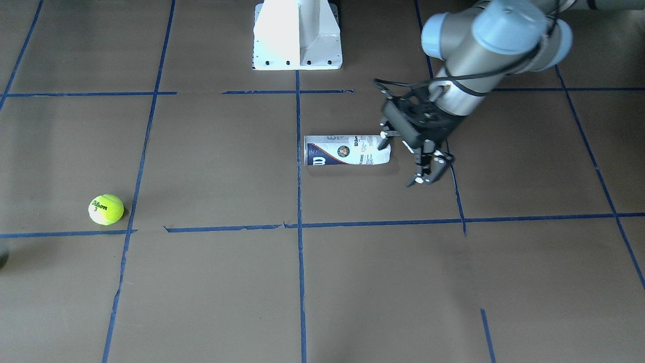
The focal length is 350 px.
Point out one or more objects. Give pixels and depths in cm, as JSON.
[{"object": "yellow tennis ball", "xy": [104, 209], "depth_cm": 76.6}, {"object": "clear tennis ball can", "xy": [319, 150], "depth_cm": 84.3}]
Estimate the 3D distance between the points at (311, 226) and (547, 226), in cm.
58.4
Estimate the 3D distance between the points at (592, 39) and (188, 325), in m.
1.452
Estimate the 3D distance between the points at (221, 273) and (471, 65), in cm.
64.1
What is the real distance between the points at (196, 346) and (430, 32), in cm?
75.8
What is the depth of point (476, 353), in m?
0.728
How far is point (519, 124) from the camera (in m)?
0.984
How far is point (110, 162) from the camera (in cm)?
88.0
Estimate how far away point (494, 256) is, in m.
0.821
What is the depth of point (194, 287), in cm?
76.6
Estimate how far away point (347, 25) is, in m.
1.107
